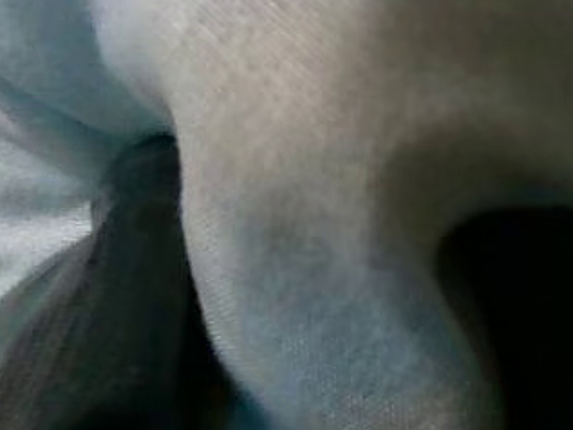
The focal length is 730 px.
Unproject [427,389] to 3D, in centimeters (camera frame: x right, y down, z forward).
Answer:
(1.1, 1.3, 5.9)

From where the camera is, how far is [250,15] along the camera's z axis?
0.184ft

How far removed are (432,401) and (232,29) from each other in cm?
3.3

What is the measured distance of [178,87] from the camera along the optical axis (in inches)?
2.36

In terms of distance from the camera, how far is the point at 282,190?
5.6 cm

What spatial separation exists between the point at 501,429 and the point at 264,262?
0.91 inches

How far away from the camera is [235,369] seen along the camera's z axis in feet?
0.204

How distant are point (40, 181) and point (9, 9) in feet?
0.081

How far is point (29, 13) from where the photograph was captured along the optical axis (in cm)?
7.8

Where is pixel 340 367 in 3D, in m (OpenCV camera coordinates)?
(0.004, 0.012, 0.059)

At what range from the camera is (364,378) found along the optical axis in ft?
0.194

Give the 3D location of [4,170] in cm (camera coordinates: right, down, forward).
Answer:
(-3.8, -0.6, 9.8)

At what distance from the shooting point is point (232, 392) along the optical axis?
0.208 feet

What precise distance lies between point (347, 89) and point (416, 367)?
0.022m

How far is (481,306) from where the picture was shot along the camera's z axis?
2.54 inches

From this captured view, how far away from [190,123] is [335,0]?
0.015 meters

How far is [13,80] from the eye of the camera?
87mm
